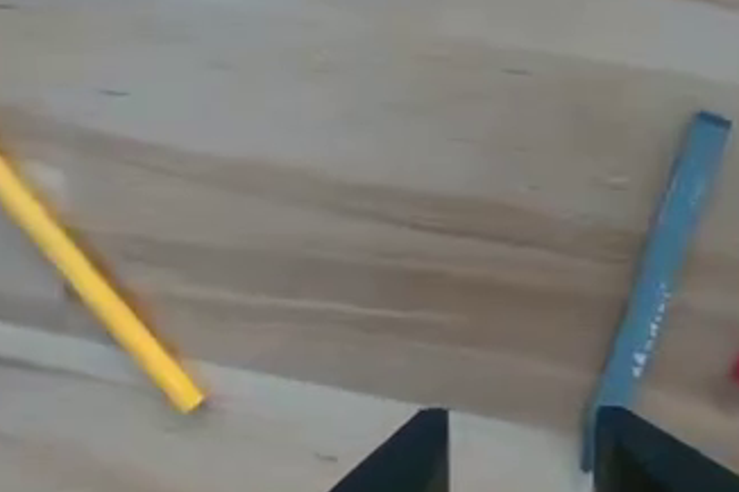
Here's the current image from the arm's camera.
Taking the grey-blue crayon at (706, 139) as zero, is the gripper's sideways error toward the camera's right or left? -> left
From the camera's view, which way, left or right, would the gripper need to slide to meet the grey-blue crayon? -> right
